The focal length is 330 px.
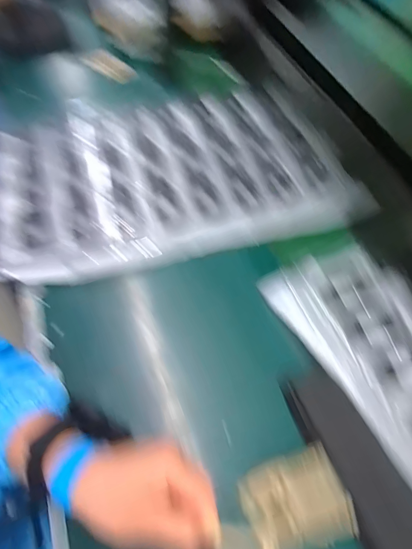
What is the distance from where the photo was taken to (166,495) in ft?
0.714

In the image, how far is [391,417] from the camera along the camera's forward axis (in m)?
0.346

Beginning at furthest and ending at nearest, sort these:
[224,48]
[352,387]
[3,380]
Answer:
[224,48], [352,387], [3,380]

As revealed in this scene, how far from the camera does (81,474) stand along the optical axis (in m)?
0.219

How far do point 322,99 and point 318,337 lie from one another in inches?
21.46

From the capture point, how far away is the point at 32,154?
511mm

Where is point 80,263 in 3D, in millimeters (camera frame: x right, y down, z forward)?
(-165, -11, 428)

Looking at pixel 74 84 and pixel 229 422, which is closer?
pixel 229 422

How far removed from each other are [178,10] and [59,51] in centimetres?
25.4

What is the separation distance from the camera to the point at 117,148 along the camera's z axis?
55.2 centimetres

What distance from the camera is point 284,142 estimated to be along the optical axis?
58.4cm

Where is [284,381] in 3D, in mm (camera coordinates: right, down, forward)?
(92, 130, 386)

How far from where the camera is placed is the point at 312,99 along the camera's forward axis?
2.372 feet

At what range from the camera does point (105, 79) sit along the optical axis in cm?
73.6

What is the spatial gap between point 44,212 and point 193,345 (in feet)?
0.913

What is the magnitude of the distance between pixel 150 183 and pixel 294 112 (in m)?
0.345

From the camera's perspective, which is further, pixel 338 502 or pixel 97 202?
pixel 97 202

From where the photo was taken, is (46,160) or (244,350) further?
(46,160)

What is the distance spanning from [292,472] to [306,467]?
0.047 ft

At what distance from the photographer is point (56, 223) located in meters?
0.450

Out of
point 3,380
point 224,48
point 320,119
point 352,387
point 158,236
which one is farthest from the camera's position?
point 224,48

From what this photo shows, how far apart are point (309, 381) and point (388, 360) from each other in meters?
0.090

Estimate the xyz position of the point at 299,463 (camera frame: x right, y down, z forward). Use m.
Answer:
(0.091, 0.189, 0.312)
